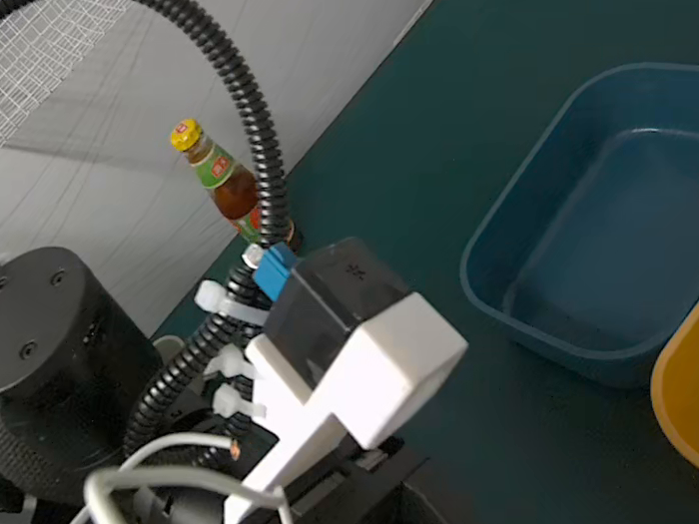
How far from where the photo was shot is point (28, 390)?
20.7cm

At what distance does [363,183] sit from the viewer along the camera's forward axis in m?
0.782

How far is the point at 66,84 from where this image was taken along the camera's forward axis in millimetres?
664

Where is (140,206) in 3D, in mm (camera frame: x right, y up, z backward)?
(-250, 63, -766)

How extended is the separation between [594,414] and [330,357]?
38.0 cm

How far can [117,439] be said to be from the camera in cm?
23.7

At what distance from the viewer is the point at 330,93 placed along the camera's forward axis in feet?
2.889

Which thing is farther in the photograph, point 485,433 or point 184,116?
point 184,116

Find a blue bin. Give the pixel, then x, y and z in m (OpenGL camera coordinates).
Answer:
[609, 209], at (0.212, 0.044, -0.614)

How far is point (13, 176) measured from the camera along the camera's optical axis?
2.169 feet

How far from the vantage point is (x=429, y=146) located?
76.7cm

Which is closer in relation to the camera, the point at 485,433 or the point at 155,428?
the point at 155,428

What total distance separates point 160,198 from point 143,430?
580 mm

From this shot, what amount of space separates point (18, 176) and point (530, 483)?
548 millimetres

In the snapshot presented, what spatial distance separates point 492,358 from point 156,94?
1.455ft

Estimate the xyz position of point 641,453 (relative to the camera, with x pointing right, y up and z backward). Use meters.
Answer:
(0.187, -0.117, -0.498)

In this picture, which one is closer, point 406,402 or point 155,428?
point 406,402

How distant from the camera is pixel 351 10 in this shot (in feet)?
2.828
